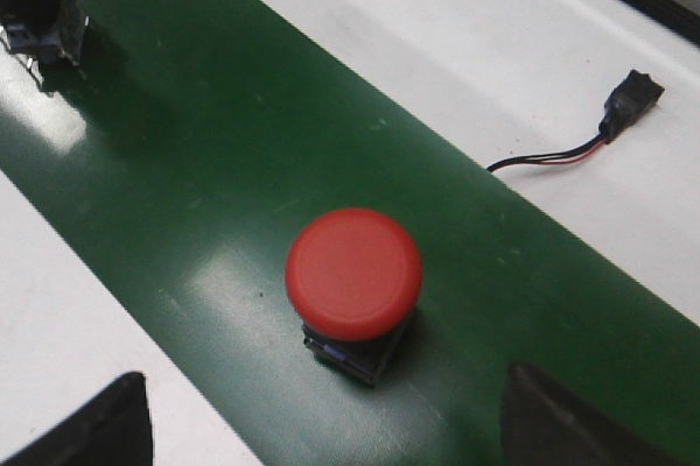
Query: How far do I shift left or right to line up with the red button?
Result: Right: 0.6 cm.
